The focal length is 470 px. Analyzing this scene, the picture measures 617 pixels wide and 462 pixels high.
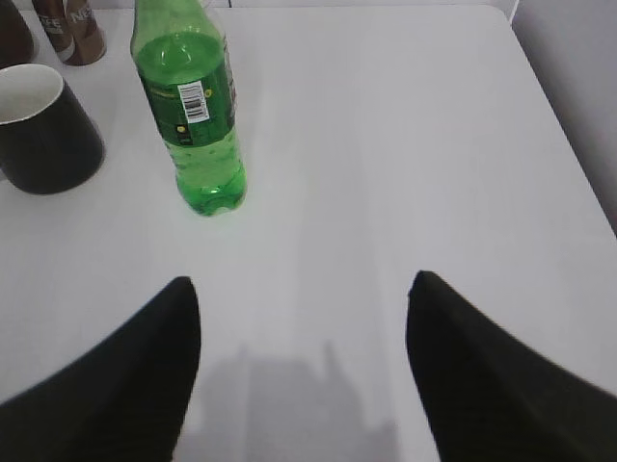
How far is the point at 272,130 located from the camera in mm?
446

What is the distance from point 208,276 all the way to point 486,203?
0.753 ft

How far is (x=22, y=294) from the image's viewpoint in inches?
14.02

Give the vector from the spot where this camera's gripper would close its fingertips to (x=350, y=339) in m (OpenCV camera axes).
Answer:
(0.029, 0.062, 0.206)

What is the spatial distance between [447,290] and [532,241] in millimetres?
294

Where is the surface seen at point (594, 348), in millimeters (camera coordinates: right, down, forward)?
(192, 92, 323)

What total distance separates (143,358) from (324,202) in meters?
0.313

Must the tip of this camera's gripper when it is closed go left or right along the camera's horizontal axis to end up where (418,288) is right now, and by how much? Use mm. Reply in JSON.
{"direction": "right", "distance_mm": 27}

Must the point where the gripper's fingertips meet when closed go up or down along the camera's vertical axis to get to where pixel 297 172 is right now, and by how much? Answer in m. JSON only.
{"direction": "up", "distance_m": 0.061}

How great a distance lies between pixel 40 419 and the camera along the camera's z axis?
6.5cm

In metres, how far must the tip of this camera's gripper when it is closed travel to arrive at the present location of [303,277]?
0.234

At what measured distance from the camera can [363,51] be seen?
51.5 centimetres

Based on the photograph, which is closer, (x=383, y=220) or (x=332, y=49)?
(x=383, y=220)

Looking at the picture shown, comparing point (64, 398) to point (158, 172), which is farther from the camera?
point (158, 172)

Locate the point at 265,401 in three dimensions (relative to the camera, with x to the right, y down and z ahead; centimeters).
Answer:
(-3.0, 12.5, 31.4)

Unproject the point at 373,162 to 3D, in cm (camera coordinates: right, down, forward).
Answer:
(5.6, -4.5, 41.8)

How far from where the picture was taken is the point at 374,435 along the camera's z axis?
305mm

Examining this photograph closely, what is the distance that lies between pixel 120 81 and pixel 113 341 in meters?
0.454

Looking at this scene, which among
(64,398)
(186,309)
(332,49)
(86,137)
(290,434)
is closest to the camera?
(64,398)

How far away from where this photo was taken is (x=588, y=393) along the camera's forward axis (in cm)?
6.9

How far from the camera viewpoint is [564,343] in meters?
0.328

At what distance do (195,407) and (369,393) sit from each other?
11.5 centimetres

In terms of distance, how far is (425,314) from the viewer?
0.105m

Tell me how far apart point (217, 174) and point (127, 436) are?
11.60 inches

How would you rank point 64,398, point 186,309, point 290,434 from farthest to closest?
point 290,434, point 186,309, point 64,398

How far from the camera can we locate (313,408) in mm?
312
